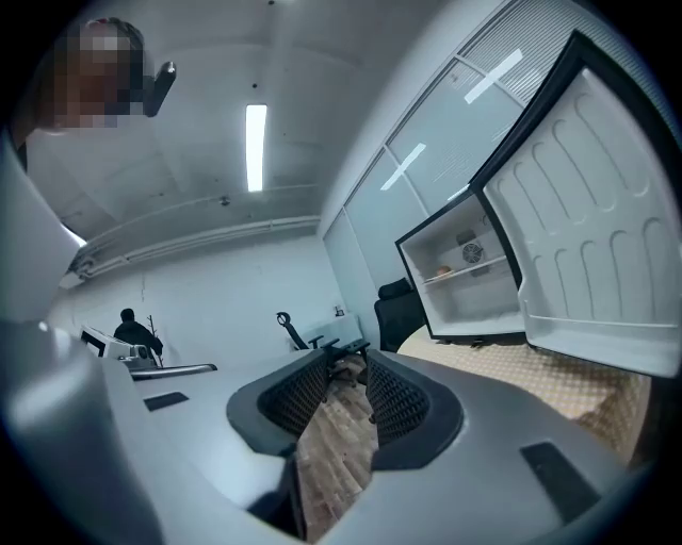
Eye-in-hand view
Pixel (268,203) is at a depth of 2.96 m.
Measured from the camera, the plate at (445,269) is 0.58 m away.
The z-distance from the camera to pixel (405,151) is 1.26 m.
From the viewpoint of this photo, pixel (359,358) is 2.54 m away.
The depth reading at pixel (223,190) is 2.52 m.
